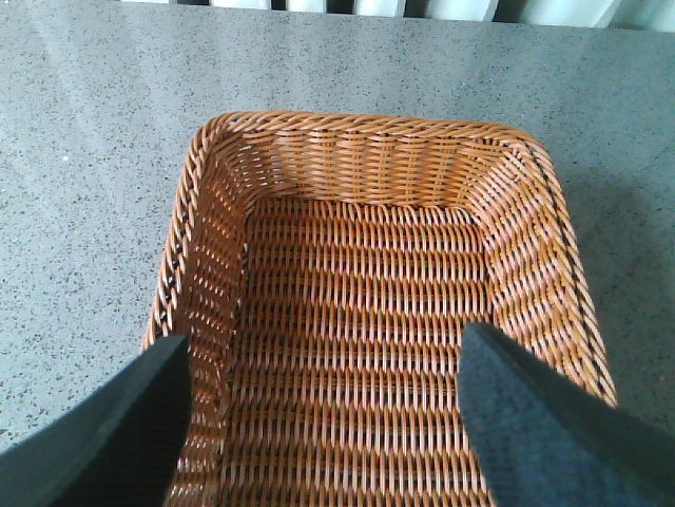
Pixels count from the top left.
Point (638, 256) is at a depth of 15.8 in.
The distance between the lens and point (323, 479) is 11.5 in.
The range from the camera to point (546, 143) is 18.0 in.
Behind point (32, 481), at a greater camera distance, sits point (147, 104), by 15.1 in.
Point (303, 74) appears at a camera distance of 19.0 in.
Looking through the camera, point (430, 465) is about 11.7 in away.
distance from point (638, 256) to point (430, 465) is roughly 9.3 in
